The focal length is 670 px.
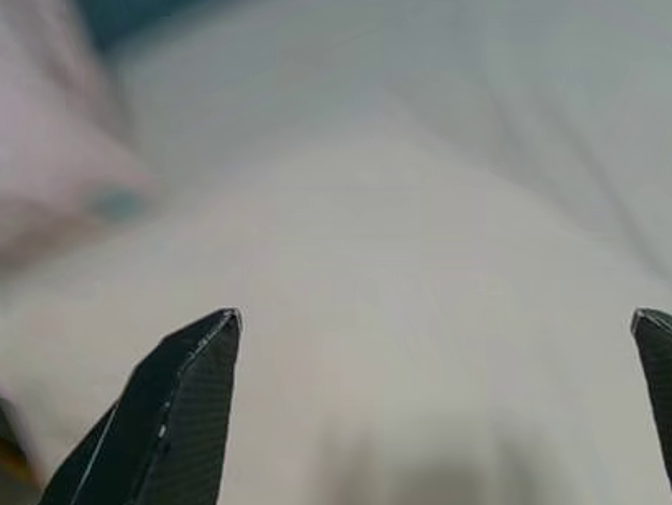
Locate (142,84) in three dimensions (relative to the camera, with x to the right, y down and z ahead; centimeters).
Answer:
(-25.2, -22.0, 88.8)

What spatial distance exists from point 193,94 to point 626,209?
53.9cm

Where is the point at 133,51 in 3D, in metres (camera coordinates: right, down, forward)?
(-0.272, -0.271, 0.917)

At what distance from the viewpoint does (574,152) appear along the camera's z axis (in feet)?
2.161

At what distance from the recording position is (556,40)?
796 mm

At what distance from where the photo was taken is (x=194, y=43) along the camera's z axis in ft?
2.998

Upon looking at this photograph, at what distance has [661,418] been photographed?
0.325 feet

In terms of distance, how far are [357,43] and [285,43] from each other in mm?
99

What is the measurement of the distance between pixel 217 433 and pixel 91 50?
895 mm

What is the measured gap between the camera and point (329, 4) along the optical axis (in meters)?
0.906

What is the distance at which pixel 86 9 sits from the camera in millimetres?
864

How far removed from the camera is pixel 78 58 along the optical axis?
83.6 cm

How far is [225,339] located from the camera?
0.107 metres

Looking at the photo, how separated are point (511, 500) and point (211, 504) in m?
0.255

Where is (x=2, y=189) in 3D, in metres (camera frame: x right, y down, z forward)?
(-0.304, -0.057, 0.629)

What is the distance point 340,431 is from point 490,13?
65.5 centimetres

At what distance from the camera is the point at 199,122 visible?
0.813 metres
